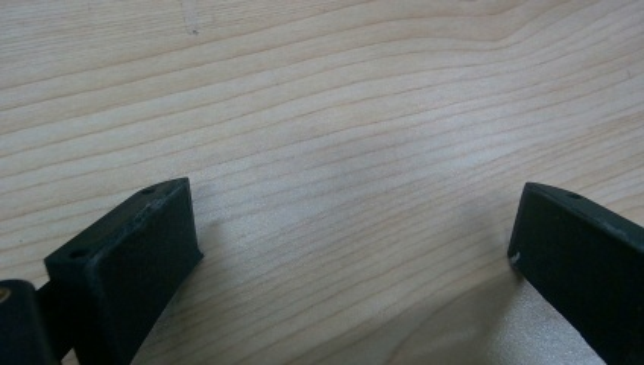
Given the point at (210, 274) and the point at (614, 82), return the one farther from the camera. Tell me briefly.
That would be the point at (614, 82).

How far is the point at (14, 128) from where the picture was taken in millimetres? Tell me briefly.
It's roughly 115 mm from the lens.

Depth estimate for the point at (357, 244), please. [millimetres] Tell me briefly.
100 mm, roughly.

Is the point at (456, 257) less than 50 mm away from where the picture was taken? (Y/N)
N

